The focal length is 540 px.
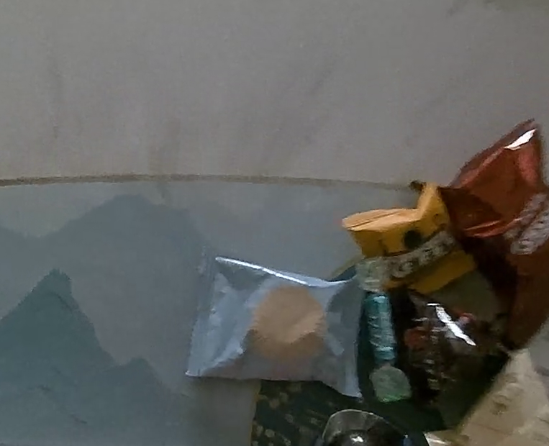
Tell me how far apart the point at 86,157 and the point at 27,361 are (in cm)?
11.4

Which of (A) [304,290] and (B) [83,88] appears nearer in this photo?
(A) [304,290]

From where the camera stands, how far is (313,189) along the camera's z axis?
0.289 meters

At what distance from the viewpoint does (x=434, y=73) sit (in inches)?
12.58

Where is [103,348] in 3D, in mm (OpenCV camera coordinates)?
(-87, 59, 257)

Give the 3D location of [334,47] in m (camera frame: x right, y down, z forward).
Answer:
(0.033, -0.109, 0.321)

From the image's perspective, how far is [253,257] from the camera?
27.4cm

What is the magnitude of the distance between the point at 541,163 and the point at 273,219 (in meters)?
0.143

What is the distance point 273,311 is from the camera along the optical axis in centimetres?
25.8

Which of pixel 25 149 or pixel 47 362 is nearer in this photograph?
pixel 47 362

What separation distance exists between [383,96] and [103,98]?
16.4 centimetres

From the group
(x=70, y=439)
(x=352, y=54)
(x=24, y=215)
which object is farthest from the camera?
(x=352, y=54)

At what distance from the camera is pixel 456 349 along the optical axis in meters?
0.228

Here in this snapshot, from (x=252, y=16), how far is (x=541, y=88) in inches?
7.61

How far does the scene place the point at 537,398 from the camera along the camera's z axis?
219 millimetres

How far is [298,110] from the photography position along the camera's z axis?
1.000 feet

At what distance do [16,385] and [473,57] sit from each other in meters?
0.332

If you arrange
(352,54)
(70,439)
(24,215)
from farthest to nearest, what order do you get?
(352,54) > (24,215) > (70,439)

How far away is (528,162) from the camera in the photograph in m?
0.252

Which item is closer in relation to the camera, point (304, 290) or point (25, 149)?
point (304, 290)

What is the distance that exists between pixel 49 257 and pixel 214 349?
10.3cm

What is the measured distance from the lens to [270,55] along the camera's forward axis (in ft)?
1.040

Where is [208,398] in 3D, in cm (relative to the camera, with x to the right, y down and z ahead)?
(-3.4, 8.4, 25.1)
